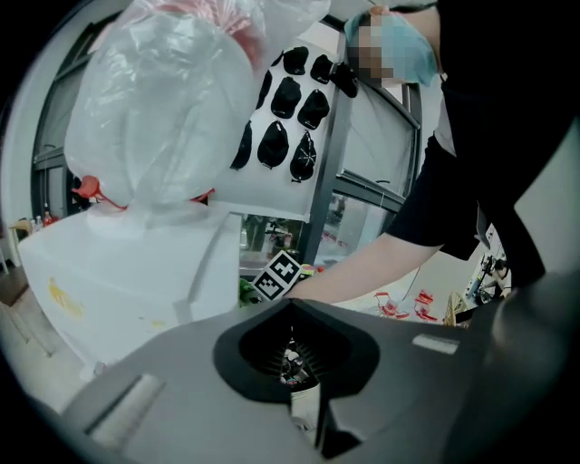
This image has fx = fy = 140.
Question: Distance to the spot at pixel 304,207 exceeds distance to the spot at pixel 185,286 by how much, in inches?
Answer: 28.3 inches

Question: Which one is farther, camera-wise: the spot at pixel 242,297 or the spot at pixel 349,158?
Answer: the spot at pixel 349,158

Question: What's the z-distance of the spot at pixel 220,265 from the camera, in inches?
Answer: 3.9 inches

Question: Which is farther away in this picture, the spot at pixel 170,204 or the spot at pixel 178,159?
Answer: the spot at pixel 170,204

